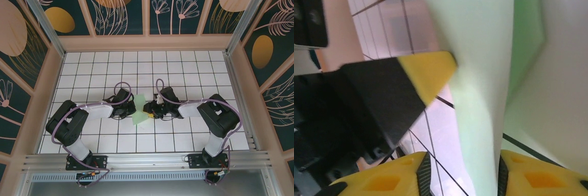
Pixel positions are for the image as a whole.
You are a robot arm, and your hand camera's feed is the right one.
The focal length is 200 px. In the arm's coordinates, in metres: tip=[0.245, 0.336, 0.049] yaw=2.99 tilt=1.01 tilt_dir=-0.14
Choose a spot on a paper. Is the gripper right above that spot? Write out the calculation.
Paper: at (480, 89)
Spot straight below the gripper: (518, 131)
Error right in the picture ≈ -0.030 m
Error up in the picture ≈ 0.015 m
Picture right, in the arm's axes = (cos(yaw), sin(yaw)) = (cos(2.99), sin(2.99)) = (-0.989, 0.151)
Picture up, in the arm's axes = (-sin(yaw), cos(yaw)) = (-0.151, -0.989)
Move = error right × picture right + error up × picture up = -0.030 × (-0.989, 0.151) + 0.015 × (-0.151, -0.989) = (0.027, -0.019) m
Target = tip + move = (0.245, 0.336) + (0.027, -0.019) = (0.272, 0.317) m
Distance to move = √(0.027² + (-0.019)²) = 0.033 m
Lined up (within 0.02 m)? 0.033 ≥ 0.02, so no
